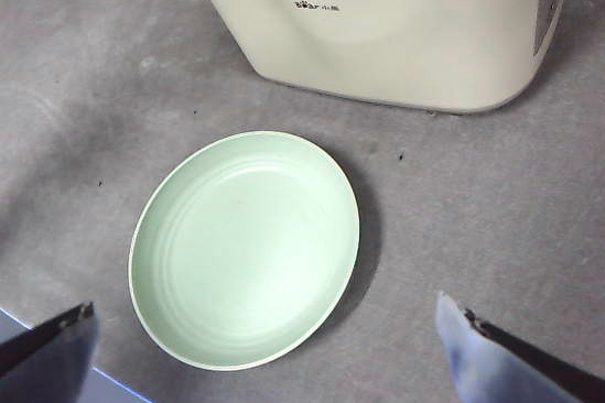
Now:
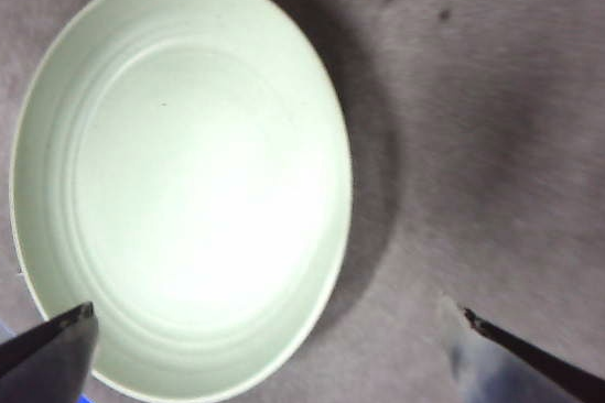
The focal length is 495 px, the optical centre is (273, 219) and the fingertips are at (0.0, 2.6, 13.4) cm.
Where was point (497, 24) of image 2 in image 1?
[426, 160]
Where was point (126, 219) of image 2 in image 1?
[206, 269]
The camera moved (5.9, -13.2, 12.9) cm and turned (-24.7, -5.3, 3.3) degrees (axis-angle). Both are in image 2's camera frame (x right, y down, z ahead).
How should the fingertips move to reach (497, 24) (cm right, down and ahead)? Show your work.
Same point in image 1: (426, 160)
Lens distortion: small
Corrected for the turn = (426, 160) rotated by (24.7, 5.3, -3.3) degrees = (499, -105)
Disparity in y = -105 - 24 = -129 px
Pixels from centre = -105 - 219 = -324 px
Depth = (focal length * move down - pixels from centre * move ahead) / disparity = (495 * (-13.2) - (-324) * 12.9) / (-129) = (-6534 - (-4179.6)) / (-129) = -2354.4 / (-129) = 18.3 cm
Right of the camera = (x - centre x) * depth / focal length = (497 - 273) * 18.3 / 495 = 8.3 cm
Down from the camera = (y - centre y) * depth / focal length = (24 - 219) * 18.3 / 495 = -7.2 cm
Offset = (right, down, depth) - fingertips = (8.3, -7.2, 18.3) - (0.0, 2.6, 13.4) = (8.3, -9.8, 4.9) cm
Between the fingers? no
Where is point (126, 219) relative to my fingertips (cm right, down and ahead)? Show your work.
Same point in image 1: (206, 269)
Lens distortion: small
Corrected for the turn = (206, 269) rotated by (24.7, 5.3, -3.3) degrees = (247, 52)
Disparity in y = 52 - 219 = -167 px
Pixels from centre = 52 - 219 = -167 px
Depth = (focal length * move down - pixels from centre * move ahead) / disparity = (495 * (-13.2) - (-167) * 12.9) / (-167) = (-6534 - (-2154.3)) / (-167) = -4379.7 / (-167) = 26.2 cm
Right of the camera = (x - centre x) * depth / focal length = (126 - 273) * 26.2 / 495 = -7.8 cm
Down from the camera = (y - centre y) * depth / focal length = (219 - 219) * 26.2 / 495 = 0.0 cm
Offset = (right, down, depth) - fingertips = (-7.8, 0.0, 26.2) - (0.0, 2.6, 13.4) = (-7.8, -2.6, 12.8) cm
Between the fingers? no
